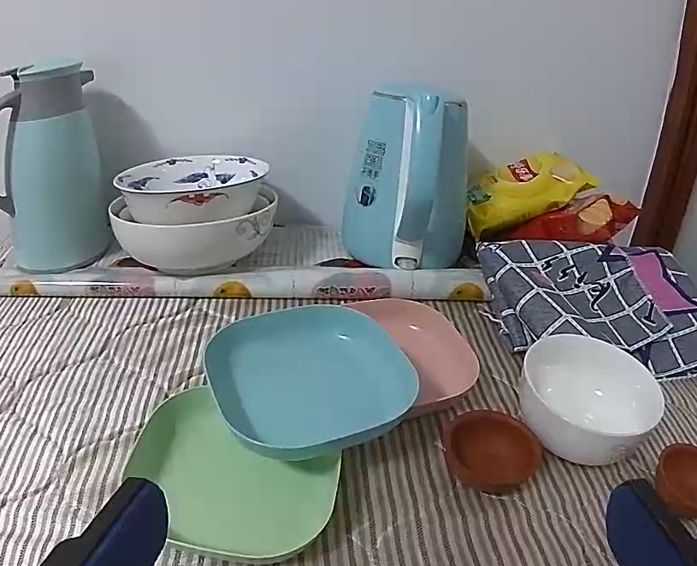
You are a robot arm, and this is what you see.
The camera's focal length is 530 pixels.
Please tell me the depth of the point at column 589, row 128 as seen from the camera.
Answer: Around 27.3 inches.
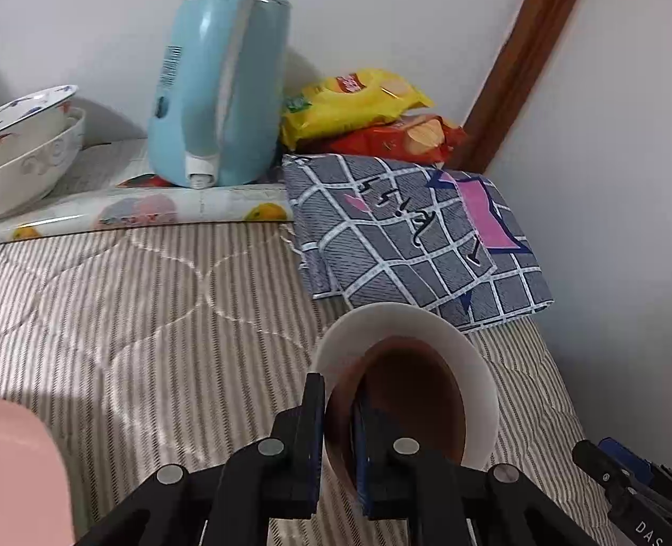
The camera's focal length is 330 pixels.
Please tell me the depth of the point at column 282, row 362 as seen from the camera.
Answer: Around 8.7 inches.
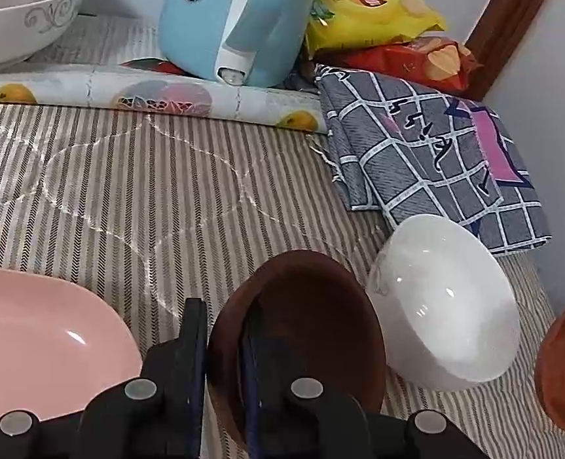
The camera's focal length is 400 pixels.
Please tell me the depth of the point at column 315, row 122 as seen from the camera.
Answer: Around 14.1 inches.
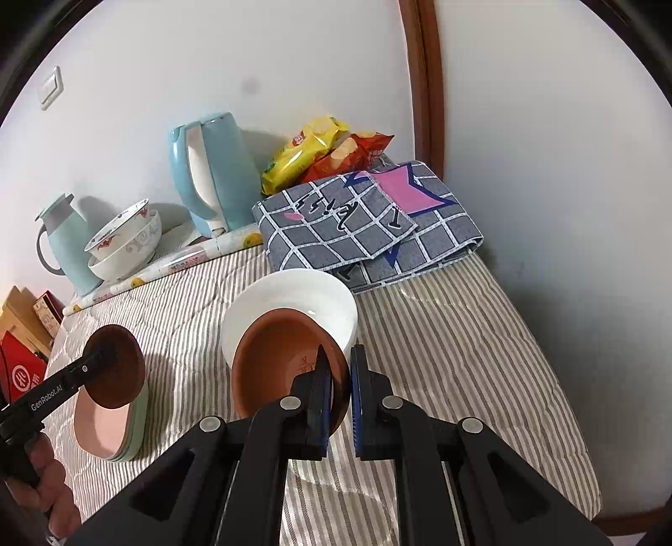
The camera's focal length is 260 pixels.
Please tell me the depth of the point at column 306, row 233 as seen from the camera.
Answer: Around 12.2 inches.
